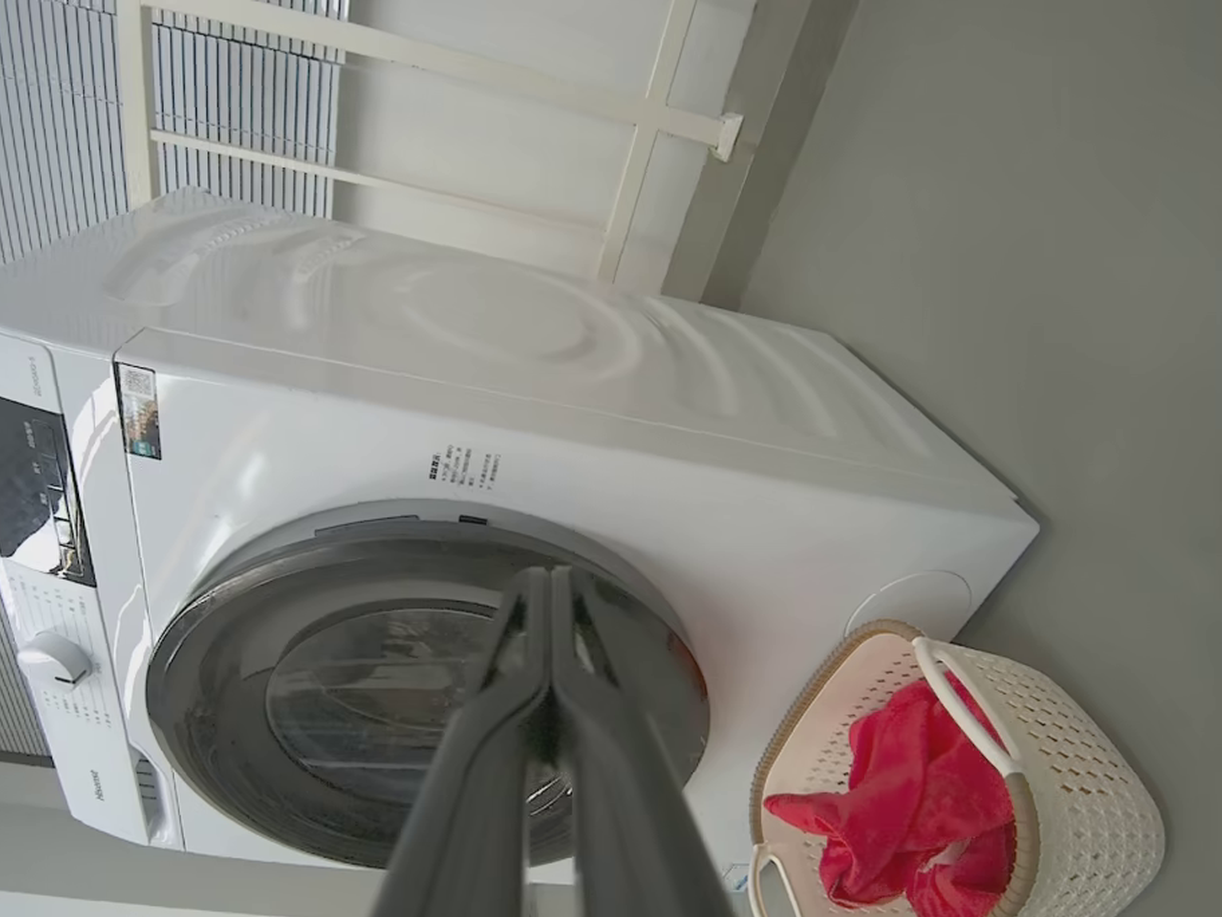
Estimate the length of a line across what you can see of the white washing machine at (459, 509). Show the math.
Physical size ≈ 63.2 cm
Endpoints: (381, 866), (513, 265)
Size in the image = sqrt((513 - 381)^2 + (866 - 265)^2) = 615 px
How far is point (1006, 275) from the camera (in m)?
0.572
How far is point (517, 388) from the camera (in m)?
0.480
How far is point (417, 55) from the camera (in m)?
1.004
